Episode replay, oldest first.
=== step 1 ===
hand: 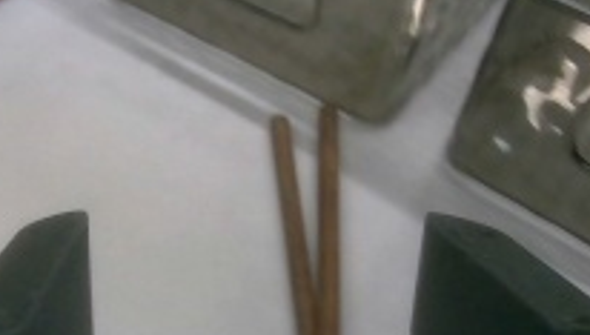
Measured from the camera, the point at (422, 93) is 0.264 metres away.
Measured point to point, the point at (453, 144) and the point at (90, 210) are 0.133 metres apart.
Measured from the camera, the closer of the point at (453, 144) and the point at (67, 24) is the point at (453, 144).
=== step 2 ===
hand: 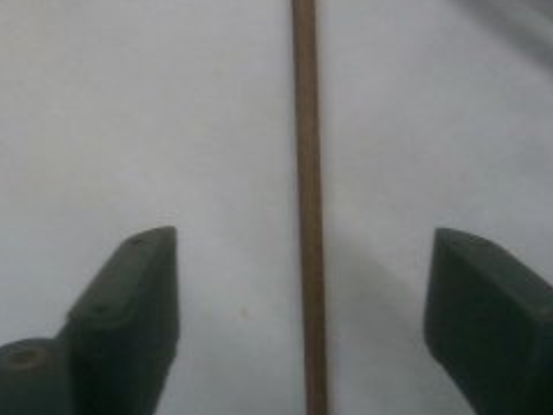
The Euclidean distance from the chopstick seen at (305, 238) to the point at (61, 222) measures 0.075 metres.
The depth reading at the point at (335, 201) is 0.144 metres.
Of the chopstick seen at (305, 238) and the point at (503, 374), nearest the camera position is the point at (503, 374).
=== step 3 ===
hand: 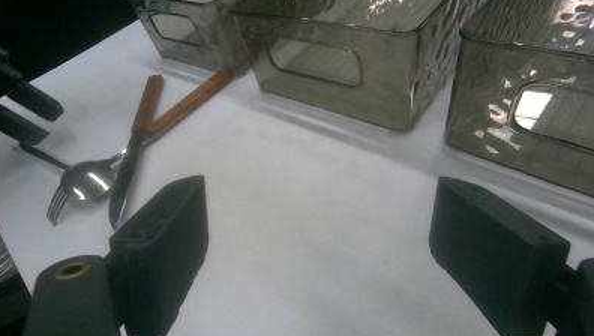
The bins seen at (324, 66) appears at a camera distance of 0.238 metres.
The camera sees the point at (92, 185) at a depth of 0.258 metres.
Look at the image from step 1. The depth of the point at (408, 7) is 0.208 metres.
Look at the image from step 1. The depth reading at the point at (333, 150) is 0.240 metres.
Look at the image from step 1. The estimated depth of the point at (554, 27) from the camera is 0.181 metres.
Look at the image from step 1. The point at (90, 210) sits 0.218 metres from the camera.
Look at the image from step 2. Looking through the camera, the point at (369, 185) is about 0.144 metres away.
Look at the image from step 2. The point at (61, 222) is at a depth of 0.152 metres.
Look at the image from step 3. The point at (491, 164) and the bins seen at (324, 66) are 0.128 metres apart.
